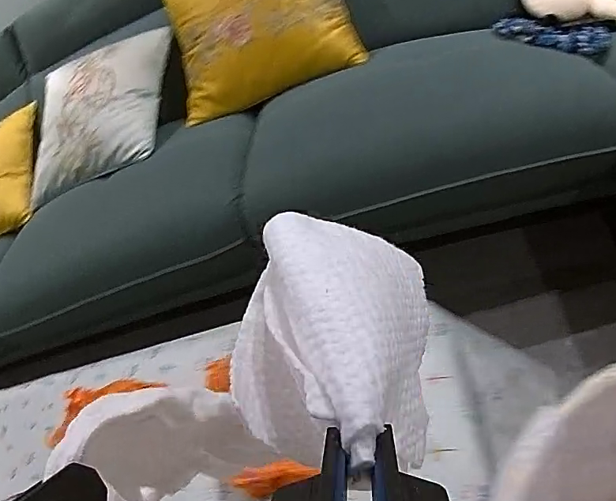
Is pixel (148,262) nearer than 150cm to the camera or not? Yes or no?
Yes
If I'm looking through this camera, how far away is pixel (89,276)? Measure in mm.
Approximately 905mm
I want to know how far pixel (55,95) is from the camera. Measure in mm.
Approximately 1171mm
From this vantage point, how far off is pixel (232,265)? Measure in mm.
Approximately 885mm
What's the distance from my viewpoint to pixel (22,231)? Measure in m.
Approximately 1.118m
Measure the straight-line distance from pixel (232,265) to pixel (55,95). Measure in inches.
Approximately 30.7in
